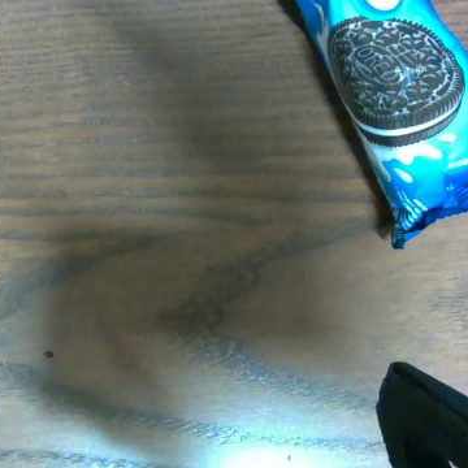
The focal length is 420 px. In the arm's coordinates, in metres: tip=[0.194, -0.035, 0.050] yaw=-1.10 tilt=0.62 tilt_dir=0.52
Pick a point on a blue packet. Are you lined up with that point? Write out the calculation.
Blue packet: pixel (454, 150)
Spot straight below the gripper: (185, 352)
Offset right in the image ≈ 0.082 m
Offset up in the image ≈ 0.065 m
Image right, in the arm's axes = (cos(yaw), sin(yaw)) = (cos(-1.10), sin(-1.10)) = (0.454, -0.891)
Image up, in the arm's axes = (-sin(yaw), cos(yaw)) = (0.891, 0.454)
Move = offset right × image right + offset up × image up = 0.082 × (0.454, -0.891) + 0.065 × (0.891, 0.454) = (0.095, -0.044) m
Goal = tip + move = (0.194, -0.035) + (0.095, -0.044) = (0.289, -0.079) m
Length of the move = √(0.095² + (-0.044)²) = 0.105 m
Lined up (within 0.02 m)? 0.105 ≥ 0.02, so no
